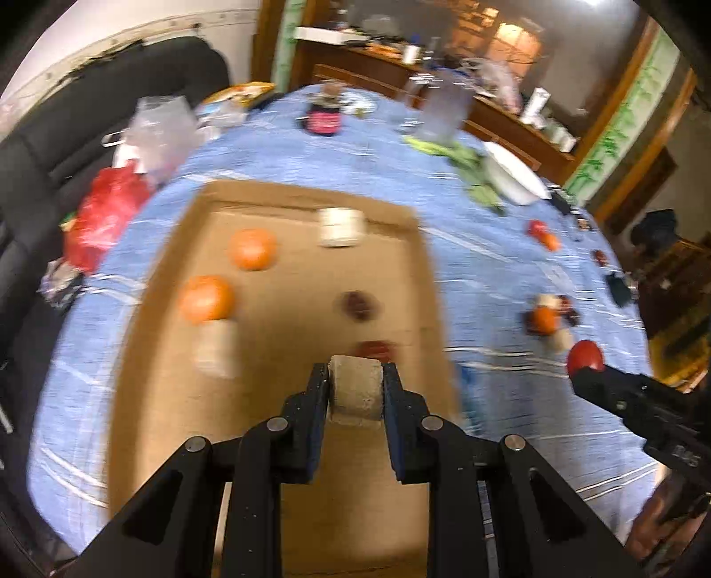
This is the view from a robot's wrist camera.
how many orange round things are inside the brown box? there are two orange round things in the box.
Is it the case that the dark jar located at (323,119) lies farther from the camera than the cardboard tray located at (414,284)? Yep
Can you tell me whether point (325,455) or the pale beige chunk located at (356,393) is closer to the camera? The pale beige chunk located at (356,393)
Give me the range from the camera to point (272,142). 31.5 centimeters
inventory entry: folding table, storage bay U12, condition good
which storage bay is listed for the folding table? the folding table is listed in storage bay U12.
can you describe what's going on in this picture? a black gripper is holding a pale piece over a shallow brown box that has orange, dark and pale items in it. the box sits on a table with a blue patterned cloth, along with a white bowl, a clear pitcher and some other small items. another dark gripper is reaching in from the right with something red.
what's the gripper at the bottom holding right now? a pale beige chunk
